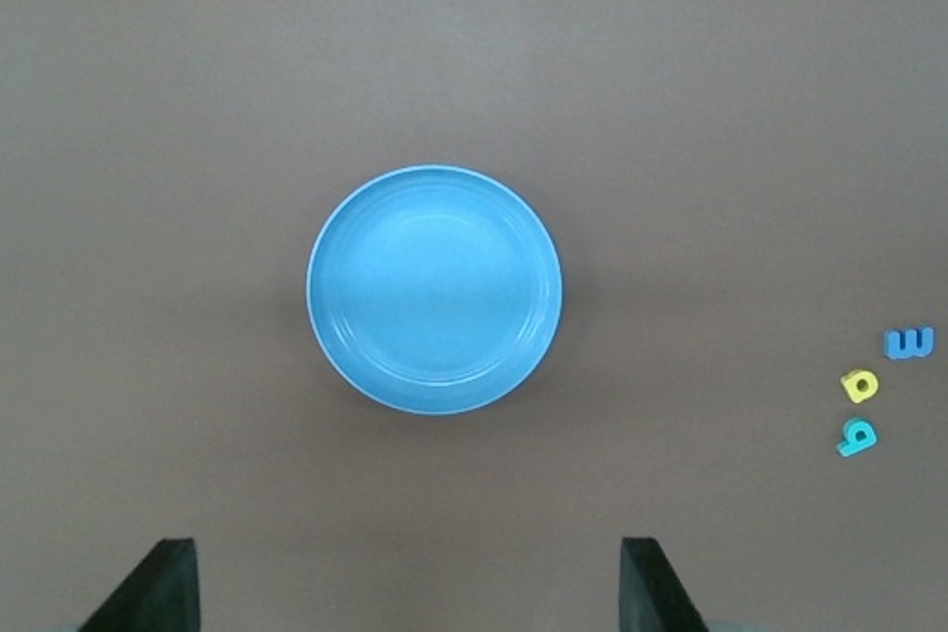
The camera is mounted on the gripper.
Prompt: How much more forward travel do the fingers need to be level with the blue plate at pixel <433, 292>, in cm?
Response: 41.2 cm

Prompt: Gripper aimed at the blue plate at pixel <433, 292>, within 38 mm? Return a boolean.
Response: true

